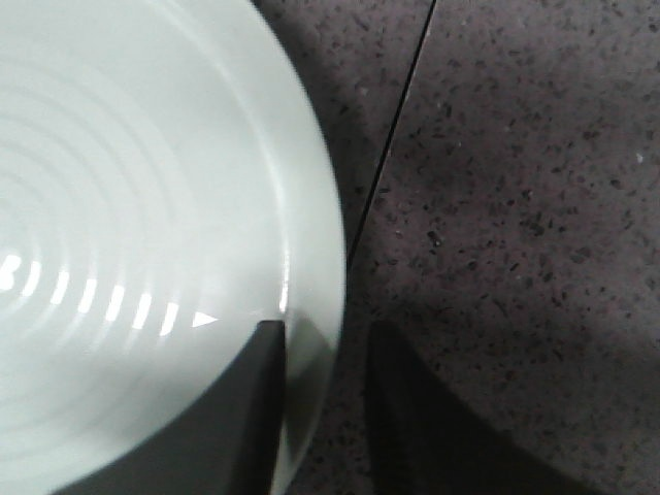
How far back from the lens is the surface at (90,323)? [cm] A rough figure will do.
14 centimetres
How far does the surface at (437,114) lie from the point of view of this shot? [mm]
148 millimetres
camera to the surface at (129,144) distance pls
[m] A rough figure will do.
0.14 metres
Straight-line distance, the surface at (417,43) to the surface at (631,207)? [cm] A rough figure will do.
8 centimetres
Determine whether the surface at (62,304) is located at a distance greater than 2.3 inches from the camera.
yes
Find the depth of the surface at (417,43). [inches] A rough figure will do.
6 inches
